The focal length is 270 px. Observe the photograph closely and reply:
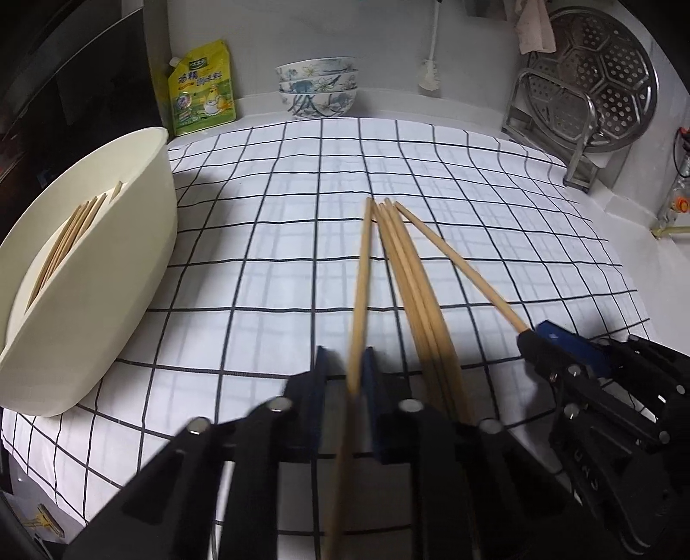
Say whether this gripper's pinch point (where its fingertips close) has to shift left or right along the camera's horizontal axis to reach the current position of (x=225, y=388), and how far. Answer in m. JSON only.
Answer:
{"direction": "left", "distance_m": 0.059}

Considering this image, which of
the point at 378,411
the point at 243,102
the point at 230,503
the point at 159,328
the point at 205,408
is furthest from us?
the point at 243,102

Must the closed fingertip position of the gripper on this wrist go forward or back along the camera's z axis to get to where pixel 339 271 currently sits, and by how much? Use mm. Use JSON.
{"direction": "forward", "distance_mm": 35}

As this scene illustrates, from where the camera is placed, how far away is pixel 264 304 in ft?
0.485

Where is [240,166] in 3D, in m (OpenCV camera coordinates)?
(-0.114, -0.134, 0.251)

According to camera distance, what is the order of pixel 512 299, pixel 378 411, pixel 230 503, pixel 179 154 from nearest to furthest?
pixel 230 503
pixel 378 411
pixel 512 299
pixel 179 154

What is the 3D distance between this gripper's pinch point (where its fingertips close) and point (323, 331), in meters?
0.018

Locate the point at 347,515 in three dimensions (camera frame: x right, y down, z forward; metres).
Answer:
(0.001, 0.098, 0.083)

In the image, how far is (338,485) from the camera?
3.60 inches

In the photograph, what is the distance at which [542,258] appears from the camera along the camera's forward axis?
181 millimetres

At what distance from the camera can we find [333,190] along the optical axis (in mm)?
221

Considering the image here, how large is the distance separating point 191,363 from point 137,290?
0.177 feet

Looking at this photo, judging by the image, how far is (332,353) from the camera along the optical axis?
0.131 meters

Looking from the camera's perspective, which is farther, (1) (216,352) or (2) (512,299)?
(2) (512,299)

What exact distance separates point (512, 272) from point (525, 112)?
0.443 meters

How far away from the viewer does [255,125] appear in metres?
0.356

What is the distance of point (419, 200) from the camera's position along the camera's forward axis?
0.216 m

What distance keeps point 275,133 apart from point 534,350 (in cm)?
34.3

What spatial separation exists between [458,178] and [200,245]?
0.257m

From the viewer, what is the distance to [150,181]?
111mm

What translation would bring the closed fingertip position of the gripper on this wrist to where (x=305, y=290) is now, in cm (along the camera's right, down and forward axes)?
(-2.3, -3.4, 2.4)

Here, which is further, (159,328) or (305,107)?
(305,107)

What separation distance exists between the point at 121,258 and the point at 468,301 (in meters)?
0.200

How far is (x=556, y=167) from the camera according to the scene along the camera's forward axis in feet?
0.869

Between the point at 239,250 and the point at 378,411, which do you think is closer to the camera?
the point at 378,411

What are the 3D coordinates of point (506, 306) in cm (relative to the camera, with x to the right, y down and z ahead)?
(10.7, 1.1, 15.1)

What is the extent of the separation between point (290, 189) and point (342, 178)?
0.166 ft
